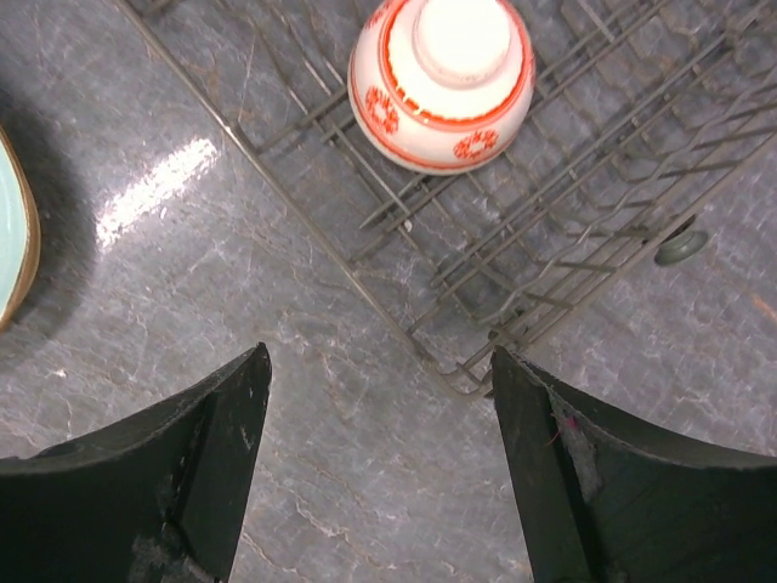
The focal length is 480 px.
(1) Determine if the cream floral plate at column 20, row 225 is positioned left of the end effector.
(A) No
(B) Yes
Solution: (B)
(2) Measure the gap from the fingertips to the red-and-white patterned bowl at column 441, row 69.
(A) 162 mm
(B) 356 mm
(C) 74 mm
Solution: (A)
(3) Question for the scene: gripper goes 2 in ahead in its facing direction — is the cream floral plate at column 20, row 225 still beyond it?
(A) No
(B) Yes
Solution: (B)
